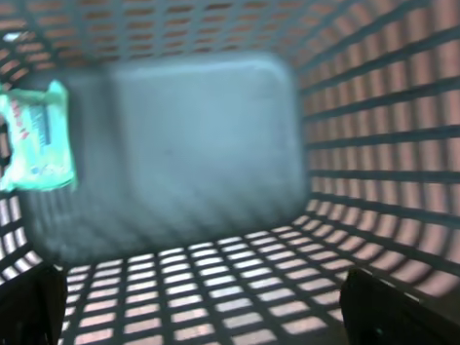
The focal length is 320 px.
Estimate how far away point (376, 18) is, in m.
0.271
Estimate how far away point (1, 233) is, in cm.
31.1
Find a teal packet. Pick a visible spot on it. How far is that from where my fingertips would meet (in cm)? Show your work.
Where the fingertips would meet: pixel (198, 283), depth ≈ 9.5 cm
Teal packet: pixel (35, 136), depth ≈ 32.1 cm
Forward = object depth − fingertip depth = 32.1 − 9.5 = 22.6 cm
Right of the fingertips ≈ -16.9 cm
Down from the fingertips ≈ -6.9 cm
Distance = √(forward² + right² + down²) = √(22.6² + (-16.9)² + (-6.9)²) = 29.1 cm
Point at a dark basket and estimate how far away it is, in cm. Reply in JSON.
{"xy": [376, 122], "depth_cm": 29.7}
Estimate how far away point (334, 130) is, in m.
0.357
